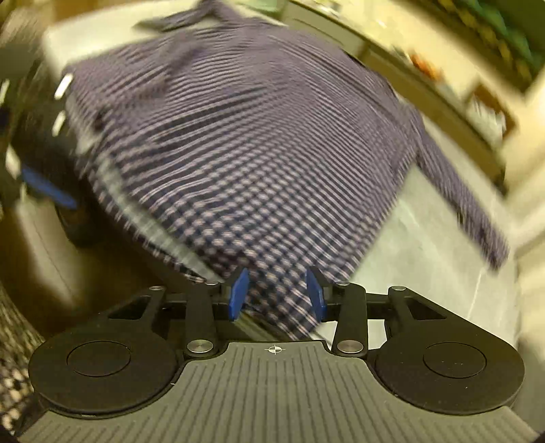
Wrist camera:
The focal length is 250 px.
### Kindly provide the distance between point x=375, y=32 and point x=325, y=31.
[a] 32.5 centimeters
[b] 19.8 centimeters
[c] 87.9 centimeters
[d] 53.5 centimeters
a

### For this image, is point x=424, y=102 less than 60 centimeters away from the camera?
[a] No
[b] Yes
a

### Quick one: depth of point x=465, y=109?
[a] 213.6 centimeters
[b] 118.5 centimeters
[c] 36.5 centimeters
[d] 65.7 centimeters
b

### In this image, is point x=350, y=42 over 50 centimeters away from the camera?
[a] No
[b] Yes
b

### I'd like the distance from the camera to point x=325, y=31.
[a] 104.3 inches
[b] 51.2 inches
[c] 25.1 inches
b

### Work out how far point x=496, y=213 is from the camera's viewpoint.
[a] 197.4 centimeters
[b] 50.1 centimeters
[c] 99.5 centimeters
b

